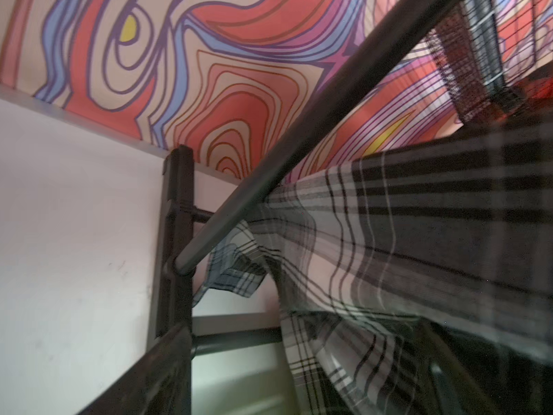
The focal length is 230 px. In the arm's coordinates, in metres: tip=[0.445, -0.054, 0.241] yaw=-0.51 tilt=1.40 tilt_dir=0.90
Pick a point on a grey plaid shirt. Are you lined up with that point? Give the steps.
Grey plaid shirt: at (503, 192)
Going straight down, the gripper lands at: (293, 335)
Gap right in the image ≈ 0.000 m
Gap up in the image ≈ 0.009 m
Image right, in the arm's axes = (cos(yaw), sin(yaw)) = (cos(-0.51), sin(-0.51)) = (0.873, -0.488)
Image up, in the arm's axes = (-sin(yaw), cos(yaw)) = (0.488, 0.873)
Move = gap right × image right + gap up × image up = 0.000 × (0.873, -0.488) + 0.009 × (0.488, 0.873) = (0.004, 0.008) m
Goal = tip + move = (0.445, -0.054) + (0.004, 0.008) = (0.449, -0.046) m
Distance to move = √(0.004² + 0.008²) = 0.009 m
Lined up (within 0.02 m)? 0.009 < 0.02, so yes
